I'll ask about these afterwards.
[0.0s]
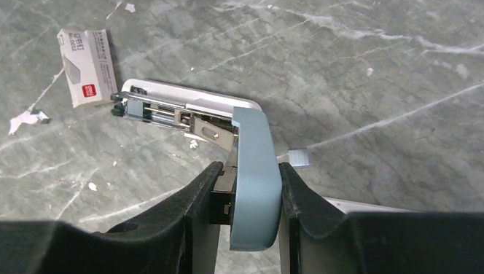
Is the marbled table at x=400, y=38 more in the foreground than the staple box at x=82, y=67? Yes
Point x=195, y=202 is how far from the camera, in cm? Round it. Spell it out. Ten centimetres
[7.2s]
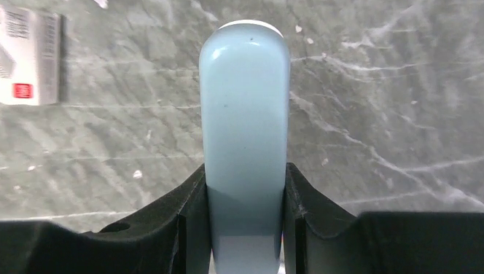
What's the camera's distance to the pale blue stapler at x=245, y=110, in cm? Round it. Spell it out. Ten centimetres
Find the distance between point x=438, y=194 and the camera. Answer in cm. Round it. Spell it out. Twenty-three centimetres
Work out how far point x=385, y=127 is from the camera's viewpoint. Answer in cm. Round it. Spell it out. Twenty-two centimetres
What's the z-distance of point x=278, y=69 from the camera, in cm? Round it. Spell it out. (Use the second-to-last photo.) Twenty-one centimetres
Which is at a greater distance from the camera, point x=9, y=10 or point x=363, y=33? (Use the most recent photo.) Point x=363, y=33
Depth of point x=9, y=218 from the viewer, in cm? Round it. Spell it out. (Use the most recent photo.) Twenty-three centimetres
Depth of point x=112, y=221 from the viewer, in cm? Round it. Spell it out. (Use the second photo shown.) Twenty-three centimetres
